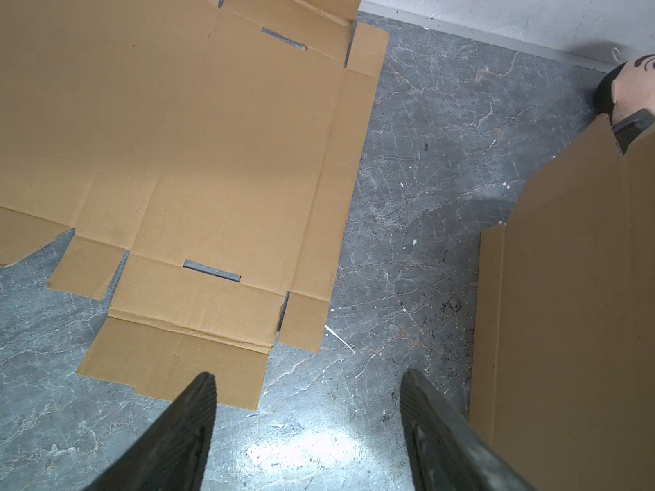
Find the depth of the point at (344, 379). Roughly 0.305m from the viewpoint.
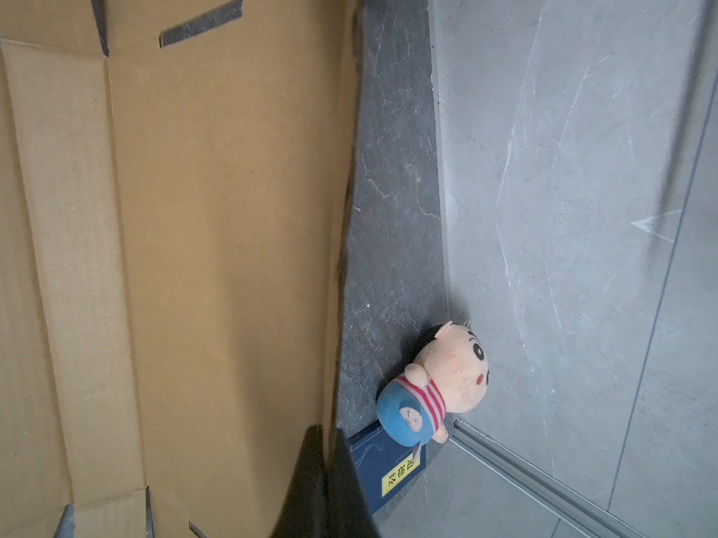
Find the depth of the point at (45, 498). Roughly 0.167m from the viewpoint.
